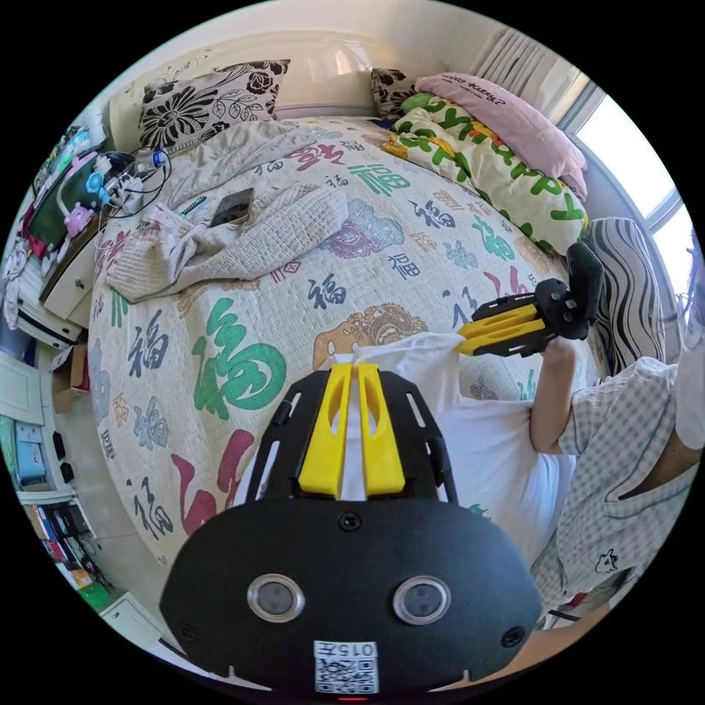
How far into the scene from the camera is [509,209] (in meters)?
0.476

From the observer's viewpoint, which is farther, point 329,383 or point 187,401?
point 187,401

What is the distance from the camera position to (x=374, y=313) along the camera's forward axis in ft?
0.983

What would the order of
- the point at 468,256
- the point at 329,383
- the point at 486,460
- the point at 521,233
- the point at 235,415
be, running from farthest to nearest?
1. the point at 521,233
2. the point at 468,256
3. the point at 486,460
4. the point at 235,415
5. the point at 329,383

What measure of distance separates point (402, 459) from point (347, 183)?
1.806 ft

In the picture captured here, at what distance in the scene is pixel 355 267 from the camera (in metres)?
0.317

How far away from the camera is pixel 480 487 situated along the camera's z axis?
252 millimetres

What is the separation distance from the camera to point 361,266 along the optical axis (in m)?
0.320

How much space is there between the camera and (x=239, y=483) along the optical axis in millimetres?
205

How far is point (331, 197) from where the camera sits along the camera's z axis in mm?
293

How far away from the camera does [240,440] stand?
0.217 meters

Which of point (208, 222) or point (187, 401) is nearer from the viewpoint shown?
point (187, 401)

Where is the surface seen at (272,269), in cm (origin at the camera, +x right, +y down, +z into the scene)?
(-12.7, -13.8, 28.8)

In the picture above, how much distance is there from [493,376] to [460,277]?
19.4 cm

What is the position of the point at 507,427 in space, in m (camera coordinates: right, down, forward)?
(0.265, 0.119, 0.285)

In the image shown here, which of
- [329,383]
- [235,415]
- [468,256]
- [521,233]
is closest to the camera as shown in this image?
[329,383]

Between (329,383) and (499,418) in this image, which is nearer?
(329,383)

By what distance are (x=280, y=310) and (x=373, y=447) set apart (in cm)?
25.8

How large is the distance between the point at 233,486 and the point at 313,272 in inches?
12.95

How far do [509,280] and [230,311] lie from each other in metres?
0.564

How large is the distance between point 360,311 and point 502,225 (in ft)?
1.978

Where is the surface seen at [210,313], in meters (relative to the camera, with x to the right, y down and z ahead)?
(-0.205, -0.064, 0.246)

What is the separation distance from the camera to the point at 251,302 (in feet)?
0.896
